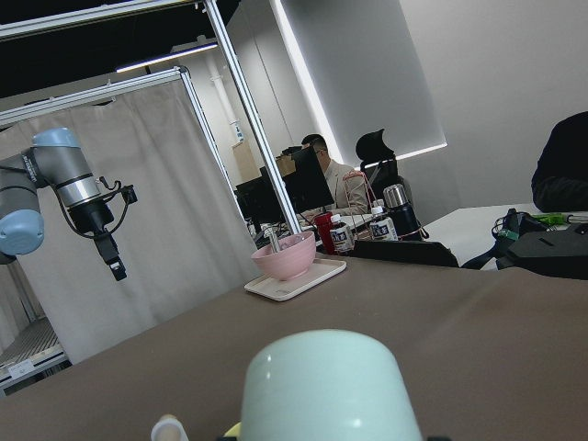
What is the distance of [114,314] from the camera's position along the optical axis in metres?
1.752

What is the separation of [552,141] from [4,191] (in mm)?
1490

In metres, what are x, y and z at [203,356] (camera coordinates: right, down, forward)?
(-0.190, 0.286, 0.880)

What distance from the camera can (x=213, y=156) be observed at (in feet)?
6.452

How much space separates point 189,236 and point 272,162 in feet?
2.211

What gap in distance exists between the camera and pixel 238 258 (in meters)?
1.972

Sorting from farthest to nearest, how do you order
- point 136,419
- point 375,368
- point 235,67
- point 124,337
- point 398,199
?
point 124,337 → point 235,67 → point 398,199 → point 136,419 → point 375,368

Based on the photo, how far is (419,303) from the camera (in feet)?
2.437

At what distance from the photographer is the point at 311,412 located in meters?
0.125

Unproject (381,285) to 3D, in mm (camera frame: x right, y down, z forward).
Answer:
(185, 141, 906)

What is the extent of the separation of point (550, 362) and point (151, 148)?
173.3cm

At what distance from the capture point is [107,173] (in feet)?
5.903

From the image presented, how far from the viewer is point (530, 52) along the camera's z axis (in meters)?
2.458

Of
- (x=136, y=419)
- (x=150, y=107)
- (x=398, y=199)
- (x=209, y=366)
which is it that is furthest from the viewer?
(x=150, y=107)

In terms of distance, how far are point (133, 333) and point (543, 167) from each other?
165.9 cm

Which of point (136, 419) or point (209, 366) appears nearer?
point (136, 419)

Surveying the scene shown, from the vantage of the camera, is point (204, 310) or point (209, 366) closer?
point (209, 366)

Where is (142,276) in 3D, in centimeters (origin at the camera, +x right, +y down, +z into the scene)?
(-64.9, 24.3, 181.2)

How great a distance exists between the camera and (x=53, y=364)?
168.3 cm

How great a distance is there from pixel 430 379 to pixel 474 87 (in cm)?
279.0

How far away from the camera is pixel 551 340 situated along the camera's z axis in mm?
503

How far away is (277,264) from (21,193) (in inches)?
24.52

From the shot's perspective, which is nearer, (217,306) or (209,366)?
(209,366)
